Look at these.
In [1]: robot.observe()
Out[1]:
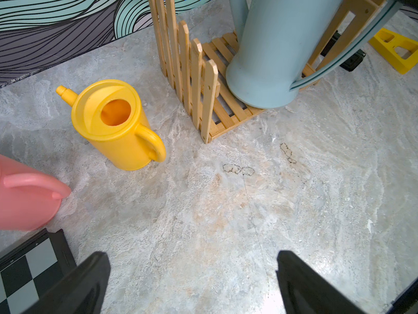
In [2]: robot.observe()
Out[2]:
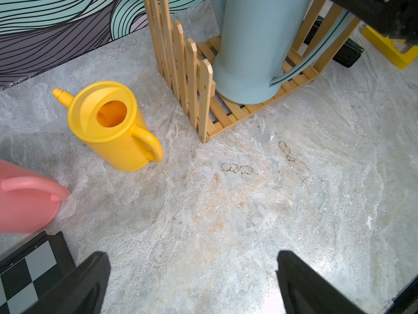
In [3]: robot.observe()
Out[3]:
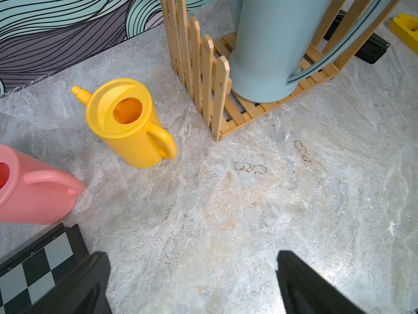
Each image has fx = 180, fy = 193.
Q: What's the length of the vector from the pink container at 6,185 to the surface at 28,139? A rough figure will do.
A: 213 millimetres
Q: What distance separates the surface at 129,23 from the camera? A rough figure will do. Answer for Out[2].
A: 457 millimetres
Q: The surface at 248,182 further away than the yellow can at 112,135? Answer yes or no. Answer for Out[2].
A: Yes
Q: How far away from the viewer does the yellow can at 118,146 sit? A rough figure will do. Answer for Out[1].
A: 233 millimetres
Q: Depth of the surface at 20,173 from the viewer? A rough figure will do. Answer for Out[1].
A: 212 millimetres
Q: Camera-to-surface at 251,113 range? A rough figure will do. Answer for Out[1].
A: 363 millimetres
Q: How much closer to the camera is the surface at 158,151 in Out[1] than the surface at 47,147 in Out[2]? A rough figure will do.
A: 65 millimetres
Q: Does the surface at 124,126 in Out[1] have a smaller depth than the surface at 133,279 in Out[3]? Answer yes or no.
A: Yes
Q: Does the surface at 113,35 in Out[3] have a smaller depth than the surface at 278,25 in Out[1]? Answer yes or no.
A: No
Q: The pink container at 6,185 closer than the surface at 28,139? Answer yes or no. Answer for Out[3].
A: Yes
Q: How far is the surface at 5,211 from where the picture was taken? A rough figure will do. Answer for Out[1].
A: 200 millimetres
